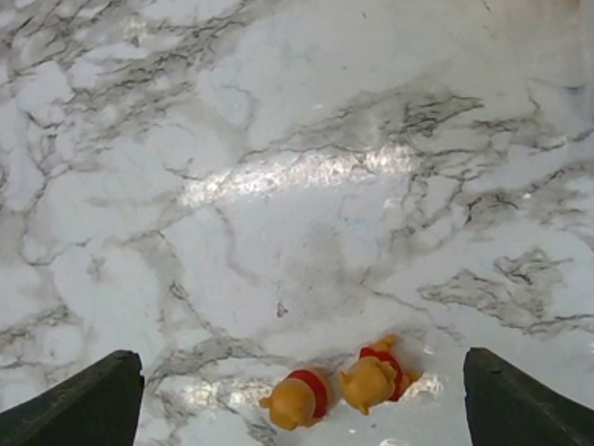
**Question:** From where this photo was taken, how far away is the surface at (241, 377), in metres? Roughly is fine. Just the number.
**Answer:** 0.36

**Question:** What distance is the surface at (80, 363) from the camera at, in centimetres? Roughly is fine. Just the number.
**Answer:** 41

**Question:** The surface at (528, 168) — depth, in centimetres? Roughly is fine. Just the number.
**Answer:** 30

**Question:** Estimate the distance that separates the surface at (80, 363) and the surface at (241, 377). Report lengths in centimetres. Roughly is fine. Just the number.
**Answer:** 12

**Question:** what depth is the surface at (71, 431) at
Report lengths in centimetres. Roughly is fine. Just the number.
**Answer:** 11

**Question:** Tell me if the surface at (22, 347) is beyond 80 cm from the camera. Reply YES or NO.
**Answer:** NO

